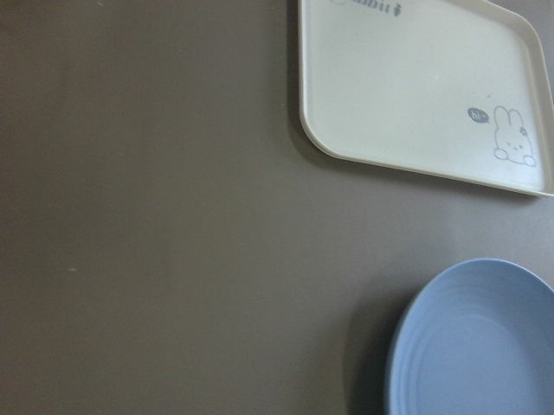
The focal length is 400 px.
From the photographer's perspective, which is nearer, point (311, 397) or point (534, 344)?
point (311, 397)

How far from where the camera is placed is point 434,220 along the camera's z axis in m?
0.352

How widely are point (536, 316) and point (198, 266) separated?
300mm

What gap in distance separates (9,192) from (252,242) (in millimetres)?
153

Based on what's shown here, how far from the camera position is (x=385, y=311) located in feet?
1.022

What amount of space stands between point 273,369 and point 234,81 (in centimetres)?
21.3

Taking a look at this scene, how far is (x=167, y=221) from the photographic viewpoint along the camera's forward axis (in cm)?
26.7

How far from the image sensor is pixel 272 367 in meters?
0.269

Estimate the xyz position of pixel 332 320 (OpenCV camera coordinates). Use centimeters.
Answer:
(4.0, 8.1, 29.3)

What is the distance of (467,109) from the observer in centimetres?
40.3

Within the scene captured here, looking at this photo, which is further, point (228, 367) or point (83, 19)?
point (83, 19)

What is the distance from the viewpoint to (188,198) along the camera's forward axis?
0.276 m

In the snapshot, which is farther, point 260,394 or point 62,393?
point 260,394

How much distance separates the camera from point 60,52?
267mm

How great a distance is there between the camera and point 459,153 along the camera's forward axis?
0.382 m

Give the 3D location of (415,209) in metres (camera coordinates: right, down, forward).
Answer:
(0.119, 0.000, 0.347)

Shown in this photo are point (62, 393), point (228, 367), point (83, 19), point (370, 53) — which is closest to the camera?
point (62, 393)

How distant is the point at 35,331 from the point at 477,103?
42.6cm

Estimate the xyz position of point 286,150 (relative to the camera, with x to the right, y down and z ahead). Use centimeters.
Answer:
(0.7, -4.6, 31.4)

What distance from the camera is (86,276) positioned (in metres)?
0.242

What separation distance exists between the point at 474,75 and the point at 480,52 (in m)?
0.036

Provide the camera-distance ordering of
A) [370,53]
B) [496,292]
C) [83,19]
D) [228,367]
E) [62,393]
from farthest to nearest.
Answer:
[370,53] > [496,292] > [83,19] > [228,367] > [62,393]

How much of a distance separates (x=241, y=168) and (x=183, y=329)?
0.392 feet
